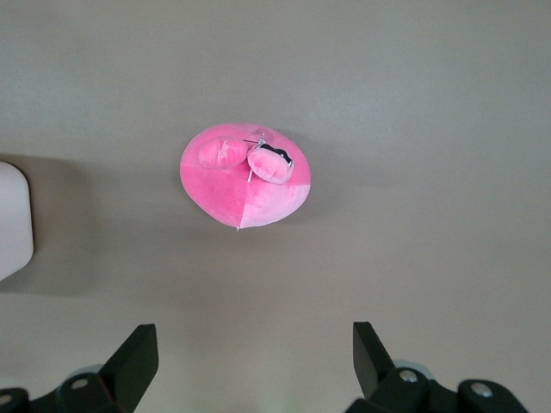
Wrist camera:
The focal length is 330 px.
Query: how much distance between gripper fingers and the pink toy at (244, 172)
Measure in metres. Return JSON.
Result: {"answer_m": 0.265}
